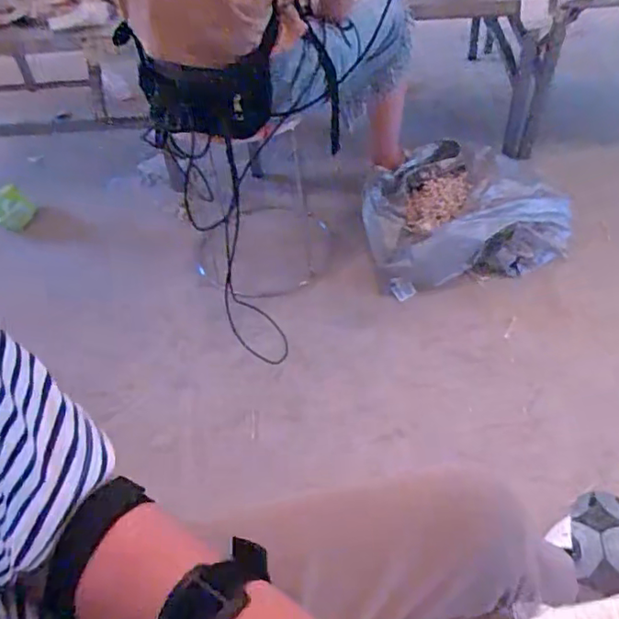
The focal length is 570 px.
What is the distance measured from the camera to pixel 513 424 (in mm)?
1091

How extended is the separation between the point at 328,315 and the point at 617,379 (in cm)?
62.8

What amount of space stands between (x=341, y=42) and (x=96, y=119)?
31.56 inches

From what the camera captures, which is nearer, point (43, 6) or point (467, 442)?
point (467, 442)

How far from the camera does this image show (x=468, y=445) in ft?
3.447

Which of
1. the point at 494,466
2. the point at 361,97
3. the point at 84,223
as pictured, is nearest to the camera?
the point at 494,466

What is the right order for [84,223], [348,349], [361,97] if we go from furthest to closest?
[84,223]
[361,97]
[348,349]

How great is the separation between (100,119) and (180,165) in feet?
1.000

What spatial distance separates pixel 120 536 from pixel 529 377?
1039 millimetres

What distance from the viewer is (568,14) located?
1349mm

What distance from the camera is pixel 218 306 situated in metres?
1.337

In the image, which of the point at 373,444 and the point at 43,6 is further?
the point at 43,6

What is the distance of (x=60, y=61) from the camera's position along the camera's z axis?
4.709 ft

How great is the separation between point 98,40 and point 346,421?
103.7 centimetres

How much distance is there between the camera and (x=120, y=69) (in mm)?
1388

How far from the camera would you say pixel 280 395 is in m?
1.178

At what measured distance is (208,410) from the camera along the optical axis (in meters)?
1.174

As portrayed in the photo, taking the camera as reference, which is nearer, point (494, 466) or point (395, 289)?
point (494, 466)

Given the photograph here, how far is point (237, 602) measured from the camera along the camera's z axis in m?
0.263

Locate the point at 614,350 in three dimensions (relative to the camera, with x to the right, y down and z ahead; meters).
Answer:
(0.665, 0.089, 1.240)

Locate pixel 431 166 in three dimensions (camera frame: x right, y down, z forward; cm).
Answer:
(32.2, -37.8, 150.5)

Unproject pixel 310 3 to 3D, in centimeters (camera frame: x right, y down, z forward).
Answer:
(0.3, -67.0, 124.4)

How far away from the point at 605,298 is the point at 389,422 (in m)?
0.640
